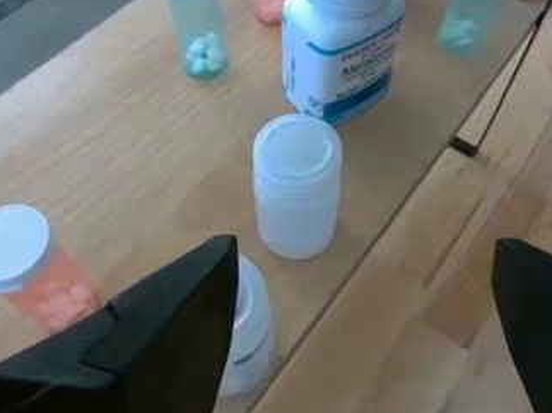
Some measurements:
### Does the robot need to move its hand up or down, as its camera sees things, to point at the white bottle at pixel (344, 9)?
up

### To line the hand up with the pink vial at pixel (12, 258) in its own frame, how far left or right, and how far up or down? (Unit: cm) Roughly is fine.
left: 11 cm, down: 3 cm

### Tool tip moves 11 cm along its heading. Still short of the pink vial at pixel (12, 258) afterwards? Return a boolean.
false

